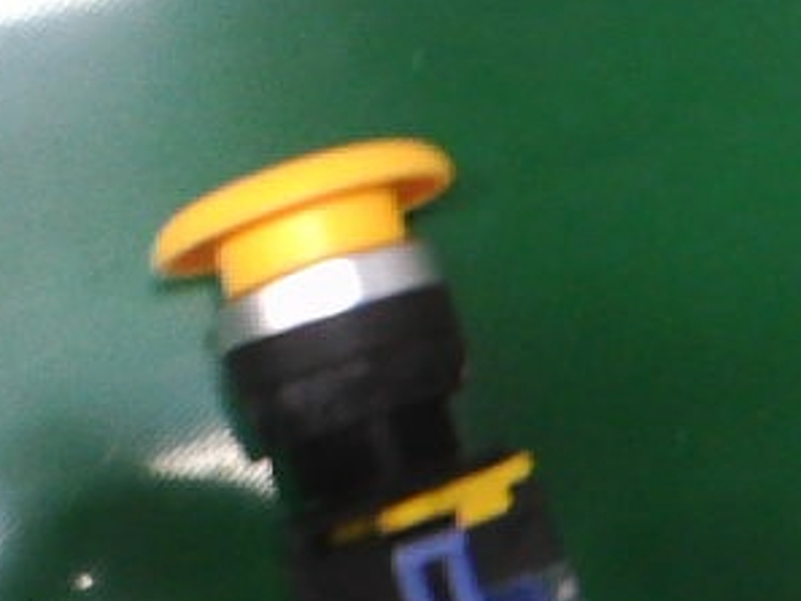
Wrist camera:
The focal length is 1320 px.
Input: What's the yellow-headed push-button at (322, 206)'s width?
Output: Approximately 12 millimetres.
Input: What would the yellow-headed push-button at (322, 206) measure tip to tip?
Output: Approximately 40 millimetres.
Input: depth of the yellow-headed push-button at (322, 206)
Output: Approximately 156 millimetres.
